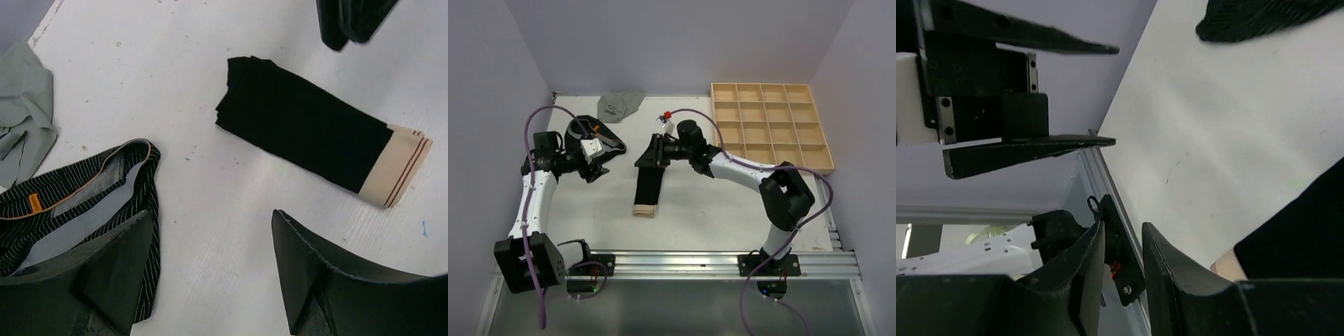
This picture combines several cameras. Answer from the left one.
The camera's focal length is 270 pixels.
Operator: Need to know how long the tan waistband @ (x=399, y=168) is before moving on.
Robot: Looks like 0.084 m.
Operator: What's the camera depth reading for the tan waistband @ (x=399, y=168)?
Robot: Maybe 0.273 m.
